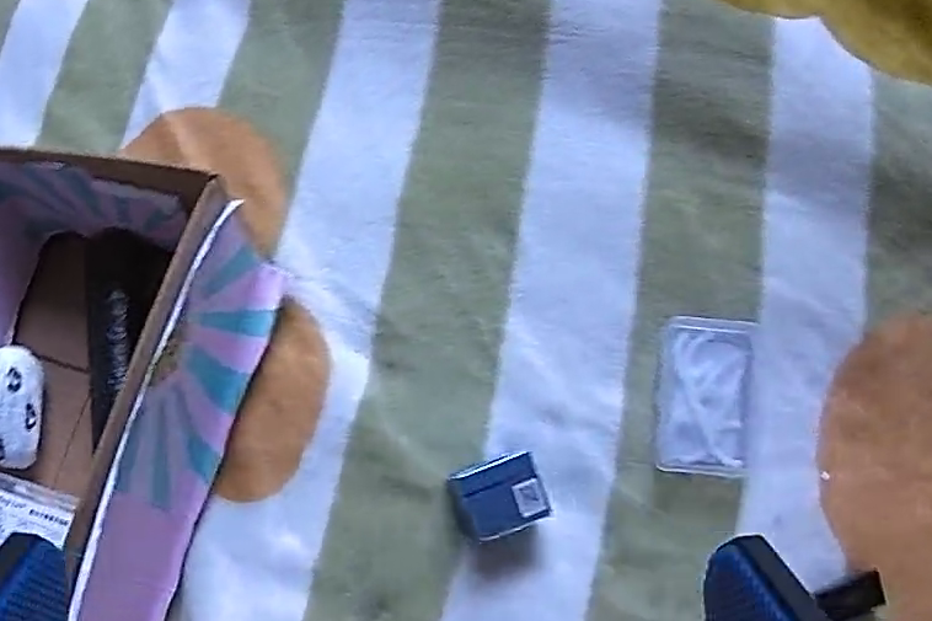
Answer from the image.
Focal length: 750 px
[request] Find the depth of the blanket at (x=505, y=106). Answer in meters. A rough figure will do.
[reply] The camera is separated from the blanket at (x=505, y=106) by 0.43 m.
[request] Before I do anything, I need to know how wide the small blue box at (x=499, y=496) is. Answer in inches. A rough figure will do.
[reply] Measured across, the small blue box at (x=499, y=496) comes to 2 in.
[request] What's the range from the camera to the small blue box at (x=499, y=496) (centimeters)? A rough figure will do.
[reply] From the lens, the small blue box at (x=499, y=496) is about 34 cm away.
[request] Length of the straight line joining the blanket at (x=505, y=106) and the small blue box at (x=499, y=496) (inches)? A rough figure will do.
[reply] A straight line from the blanket at (x=505, y=106) to the small blue box at (x=499, y=496) would be 9 in long.
